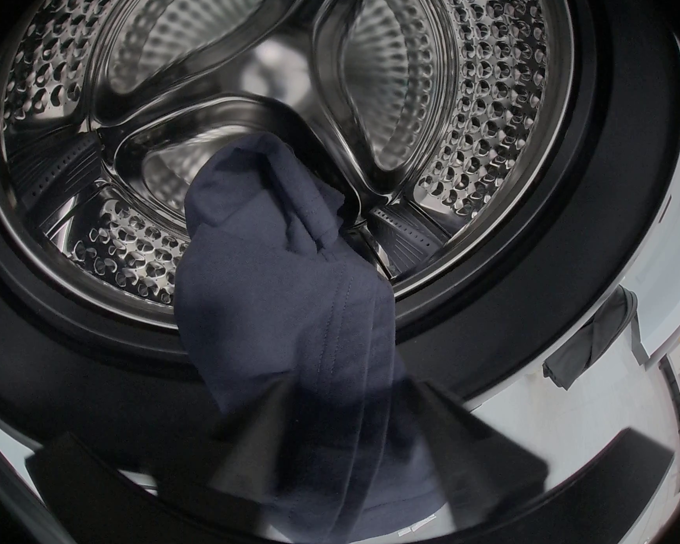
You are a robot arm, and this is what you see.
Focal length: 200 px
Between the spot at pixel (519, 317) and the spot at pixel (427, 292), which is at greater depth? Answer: The spot at pixel (427, 292)
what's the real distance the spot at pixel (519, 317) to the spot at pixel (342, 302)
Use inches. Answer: Around 3.8 inches
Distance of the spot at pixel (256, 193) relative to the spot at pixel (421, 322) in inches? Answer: Around 5.3 inches
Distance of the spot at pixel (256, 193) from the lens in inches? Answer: Around 5.0 inches
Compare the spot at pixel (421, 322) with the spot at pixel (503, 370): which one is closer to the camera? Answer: The spot at pixel (503, 370)
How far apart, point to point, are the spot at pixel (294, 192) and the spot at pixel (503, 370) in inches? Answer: Around 6.2 inches
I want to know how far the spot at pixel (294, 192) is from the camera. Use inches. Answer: Around 5.0 inches
